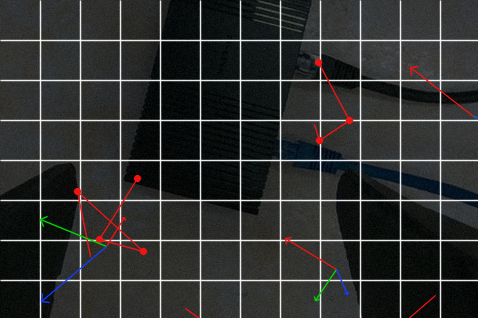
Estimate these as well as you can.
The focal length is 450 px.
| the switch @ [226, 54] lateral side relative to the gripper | right |
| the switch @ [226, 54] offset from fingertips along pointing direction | 7.9 centimetres |
